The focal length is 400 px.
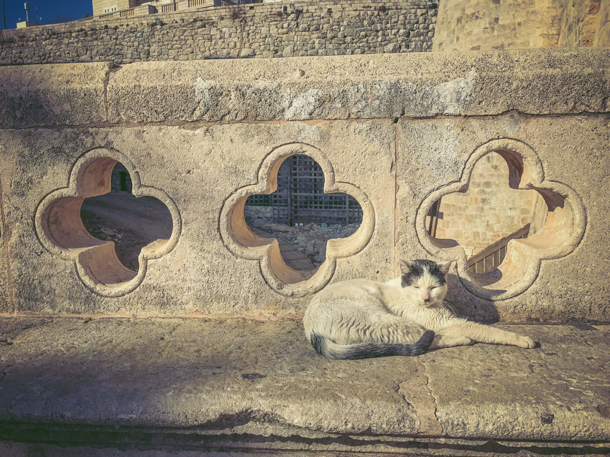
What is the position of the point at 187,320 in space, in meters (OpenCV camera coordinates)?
(-0.84, 0.66, 2.85)

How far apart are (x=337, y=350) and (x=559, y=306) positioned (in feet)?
5.25

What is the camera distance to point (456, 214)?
1001cm

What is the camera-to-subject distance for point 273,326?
2.74m

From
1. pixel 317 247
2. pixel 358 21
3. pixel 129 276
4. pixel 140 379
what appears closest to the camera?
pixel 140 379

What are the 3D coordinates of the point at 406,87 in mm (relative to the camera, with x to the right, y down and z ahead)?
(644, -899, 2541)

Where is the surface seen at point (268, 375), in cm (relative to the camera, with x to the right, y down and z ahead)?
(-19, 77, 210)

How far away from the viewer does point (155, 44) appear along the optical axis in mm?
18047

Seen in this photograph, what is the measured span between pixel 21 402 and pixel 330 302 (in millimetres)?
1646

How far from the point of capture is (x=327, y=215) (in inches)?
563

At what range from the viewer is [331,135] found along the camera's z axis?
8.70 ft

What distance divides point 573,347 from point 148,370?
243 centimetres

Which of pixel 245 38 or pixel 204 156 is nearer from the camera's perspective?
pixel 204 156

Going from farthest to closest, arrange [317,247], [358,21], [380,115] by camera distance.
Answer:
[358,21]
[317,247]
[380,115]

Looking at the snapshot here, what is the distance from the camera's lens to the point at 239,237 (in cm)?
300

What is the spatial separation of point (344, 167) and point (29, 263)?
237cm

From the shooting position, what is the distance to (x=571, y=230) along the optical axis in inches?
106

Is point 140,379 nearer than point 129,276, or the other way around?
point 140,379

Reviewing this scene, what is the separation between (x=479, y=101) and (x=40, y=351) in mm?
3114

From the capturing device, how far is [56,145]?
2.79 m

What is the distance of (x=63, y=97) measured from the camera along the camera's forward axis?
8.92 ft

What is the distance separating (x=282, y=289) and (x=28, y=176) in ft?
6.45

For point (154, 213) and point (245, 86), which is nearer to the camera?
point (245, 86)
